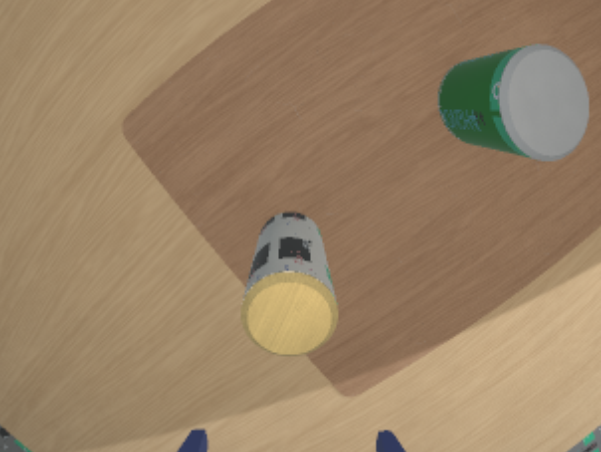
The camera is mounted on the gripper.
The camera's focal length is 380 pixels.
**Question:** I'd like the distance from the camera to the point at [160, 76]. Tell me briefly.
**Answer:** Close to 0.287 metres.

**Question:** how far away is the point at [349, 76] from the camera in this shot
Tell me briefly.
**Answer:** The depth is 0.290 metres.

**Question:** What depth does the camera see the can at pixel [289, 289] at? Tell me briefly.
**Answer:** Roughly 0.194 metres from the viewpoint.

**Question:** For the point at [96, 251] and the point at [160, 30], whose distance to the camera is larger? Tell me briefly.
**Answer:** The point at [96, 251], it's more distant.

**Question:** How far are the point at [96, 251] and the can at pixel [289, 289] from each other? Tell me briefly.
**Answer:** Best guess: 0.231 metres.

